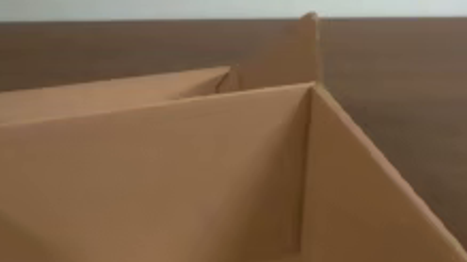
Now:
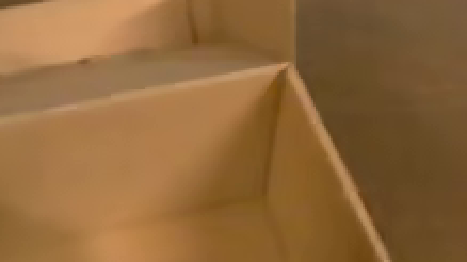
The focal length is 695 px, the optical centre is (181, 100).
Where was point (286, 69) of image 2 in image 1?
[314, 86]
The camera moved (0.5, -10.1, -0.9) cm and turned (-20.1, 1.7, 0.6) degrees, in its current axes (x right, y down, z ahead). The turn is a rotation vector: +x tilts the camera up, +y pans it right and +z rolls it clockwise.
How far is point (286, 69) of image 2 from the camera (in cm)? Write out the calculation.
In image 1: (314, 86)
Lens distortion: small
Corrected for the turn = (314, 86) rotated by (20.1, -1.7, -0.6) degrees = (300, -171)
Shift in y = -171 - 69 = -240 px
Pixels from centre = -171 - 100 = -271 px
Depth = (focal length * move down - pixels from centre * move ahead) / shift = (695 * (-10.1) - (-271) * (-0.9)) / (-240) = (-7019.5 - 243.9) / (-240) = -7263.4 / (-240) = 30.3 cm
